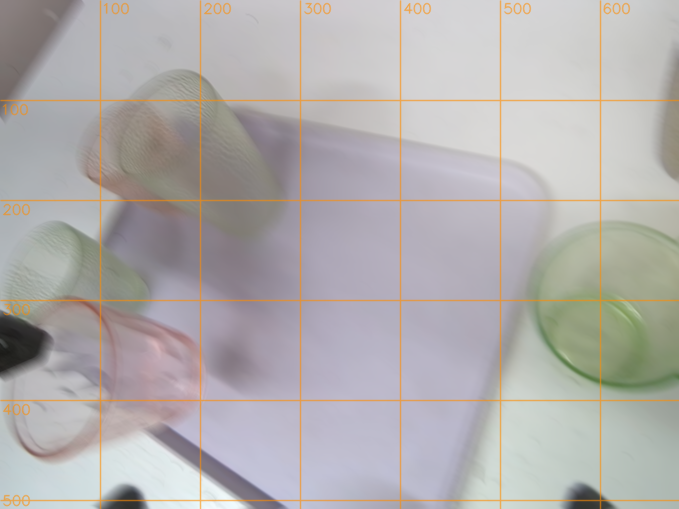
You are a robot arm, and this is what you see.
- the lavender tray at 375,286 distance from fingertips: 22.5 cm
